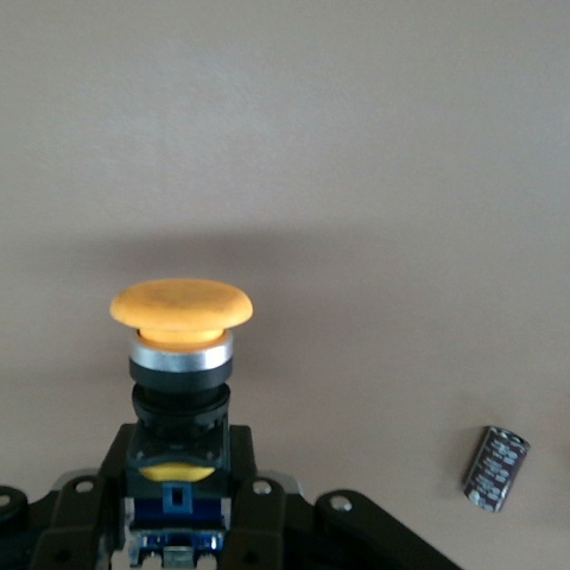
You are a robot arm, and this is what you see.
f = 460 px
<question>If you tore the picture into two strips with a vertical tear separating the small black cylinder seen at (495, 469) from the orange cap seen at (181, 306), which strip would the orange cap seen at (181, 306) be on, the left or right strip?</question>
<answer>Left.</answer>
<question>With a barrier placed midway between the small black cylinder seen at (495, 469) and the orange cap seen at (181, 306), which side of it in the image, right or left, would the arm reach to grab the orange cap seen at (181, 306)?</question>
<answer>Left.</answer>
<question>Would the orange cap seen at (181, 306) lead if the orange cap seen at (181, 306) and the small black cylinder seen at (495, 469) got reeled in toward the camera together?</question>
<answer>Yes.</answer>
<question>If the arm drove the camera straight at either of the orange cap seen at (181, 306) or the small black cylinder seen at (495, 469) at the same speed, which would leave more time to stop before impact?</question>
<answer>The small black cylinder.</answer>
